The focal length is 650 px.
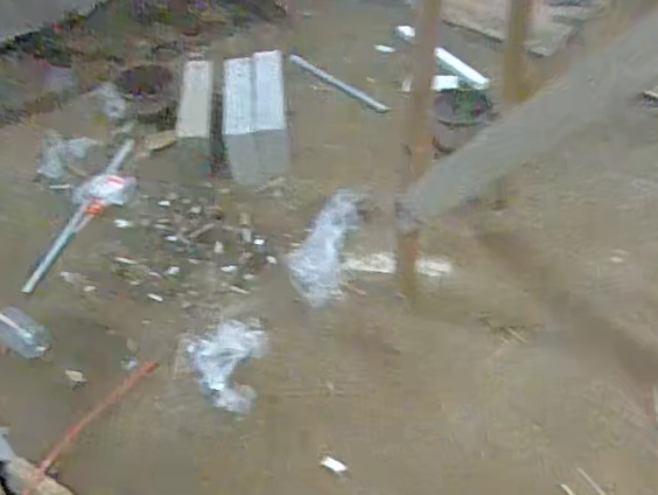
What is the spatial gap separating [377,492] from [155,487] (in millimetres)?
529

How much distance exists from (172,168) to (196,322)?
817 millimetres

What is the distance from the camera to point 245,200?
7.611 feet

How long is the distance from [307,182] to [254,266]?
0.61 meters

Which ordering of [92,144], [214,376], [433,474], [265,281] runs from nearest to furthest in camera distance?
[433,474]
[214,376]
[265,281]
[92,144]

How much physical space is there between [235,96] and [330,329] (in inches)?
40.70

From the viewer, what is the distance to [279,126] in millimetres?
2464

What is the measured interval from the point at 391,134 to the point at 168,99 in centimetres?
88.8

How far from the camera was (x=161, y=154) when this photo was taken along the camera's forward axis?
2440mm

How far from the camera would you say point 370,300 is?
1.83 meters

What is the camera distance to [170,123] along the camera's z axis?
8.339 ft

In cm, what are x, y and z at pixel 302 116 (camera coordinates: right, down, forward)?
(-10.5, -52.6, 261.6)

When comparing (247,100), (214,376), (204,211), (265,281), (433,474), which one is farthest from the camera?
(247,100)

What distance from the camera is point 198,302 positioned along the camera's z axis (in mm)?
1873

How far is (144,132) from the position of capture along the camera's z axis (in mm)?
2553

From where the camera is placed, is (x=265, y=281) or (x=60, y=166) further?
(x=60, y=166)

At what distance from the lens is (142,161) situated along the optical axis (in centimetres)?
244.7

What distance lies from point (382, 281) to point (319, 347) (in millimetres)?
285

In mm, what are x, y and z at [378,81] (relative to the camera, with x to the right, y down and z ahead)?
(216, -724, 2842)

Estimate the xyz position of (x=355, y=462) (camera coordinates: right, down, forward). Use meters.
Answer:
(0.060, 0.489, 1.482)

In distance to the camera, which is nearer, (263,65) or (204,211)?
(204,211)

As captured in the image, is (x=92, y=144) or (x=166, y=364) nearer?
(x=166, y=364)

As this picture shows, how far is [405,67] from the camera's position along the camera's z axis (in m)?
2.80
